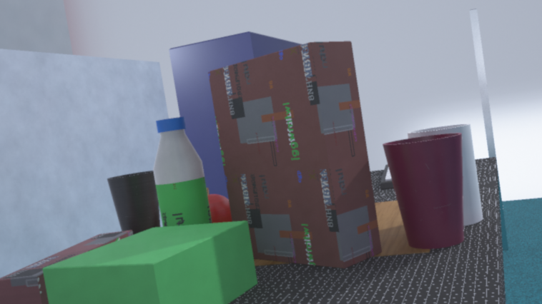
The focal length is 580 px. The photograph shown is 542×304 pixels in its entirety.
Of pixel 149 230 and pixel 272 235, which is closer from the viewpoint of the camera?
pixel 149 230

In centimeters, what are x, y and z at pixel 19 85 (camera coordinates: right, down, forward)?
(-45.8, -12.2, 107.0)

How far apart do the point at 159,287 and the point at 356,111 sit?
0.257 m

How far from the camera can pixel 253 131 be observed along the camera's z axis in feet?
1.960

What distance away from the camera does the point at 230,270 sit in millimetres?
492

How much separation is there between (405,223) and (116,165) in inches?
34.37

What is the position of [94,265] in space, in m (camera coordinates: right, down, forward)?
(-0.130, 0.084, 0.431)

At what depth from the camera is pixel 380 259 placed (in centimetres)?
54.7

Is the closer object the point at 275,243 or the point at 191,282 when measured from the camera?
the point at 191,282

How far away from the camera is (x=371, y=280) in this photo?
1.586 feet

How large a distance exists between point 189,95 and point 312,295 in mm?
1303

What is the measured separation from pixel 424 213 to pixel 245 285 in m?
0.183

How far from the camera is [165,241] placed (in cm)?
48.5

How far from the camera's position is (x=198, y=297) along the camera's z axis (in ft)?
1.467

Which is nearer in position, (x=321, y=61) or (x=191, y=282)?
(x=191, y=282)

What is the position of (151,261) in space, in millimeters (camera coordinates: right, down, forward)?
(-85, 78, 412)

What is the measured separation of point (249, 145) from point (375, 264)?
179 mm

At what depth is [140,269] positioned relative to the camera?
411 mm

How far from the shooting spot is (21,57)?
1.082 m

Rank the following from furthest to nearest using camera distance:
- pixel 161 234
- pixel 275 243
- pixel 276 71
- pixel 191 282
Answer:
pixel 275 243 → pixel 276 71 → pixel 161 234 → pixel 191 282

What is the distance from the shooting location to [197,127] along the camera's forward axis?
5.612 feet

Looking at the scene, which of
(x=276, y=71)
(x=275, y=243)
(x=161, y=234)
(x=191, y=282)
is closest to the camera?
(x=191, y=282)

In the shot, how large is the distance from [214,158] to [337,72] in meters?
1.186
